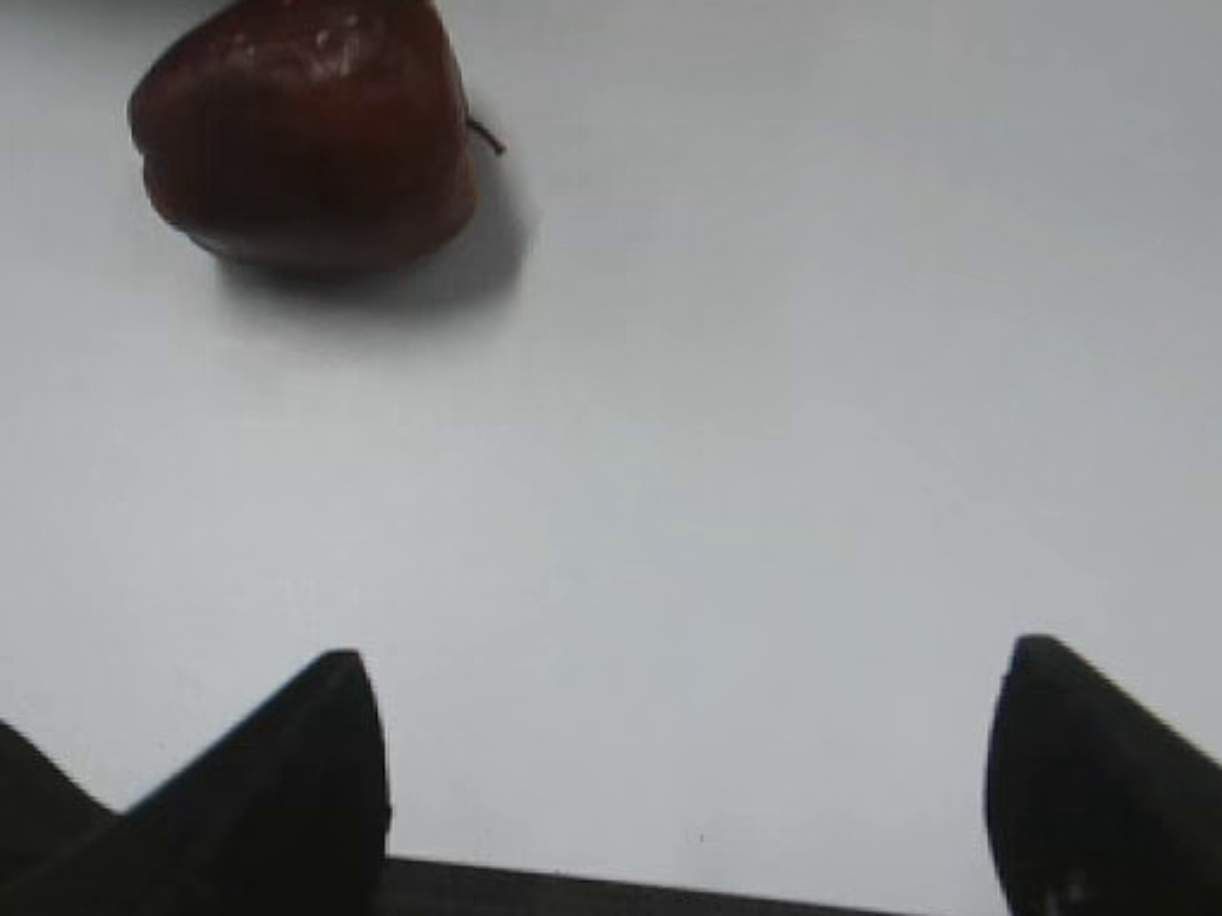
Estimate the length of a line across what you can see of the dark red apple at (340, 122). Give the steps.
Actual size ≈ 8.2 cm
Endpoints: (155, 212), (457, 67)
Apparent size = sqrt((457 - 155)^2 + (212 - 67)^2) = 335 px
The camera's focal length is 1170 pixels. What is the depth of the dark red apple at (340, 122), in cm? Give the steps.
Distance = focal length * actual size / apparent size = 1170 * 8.2 / 335 = 28.6 cm
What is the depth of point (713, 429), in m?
0.320
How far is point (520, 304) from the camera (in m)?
0.326
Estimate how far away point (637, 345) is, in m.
0.325
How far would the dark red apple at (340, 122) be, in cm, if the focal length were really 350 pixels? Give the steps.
Distance = focal length * actual size / apparent size = 350 * 8.2 / 335 = 8.6 cm
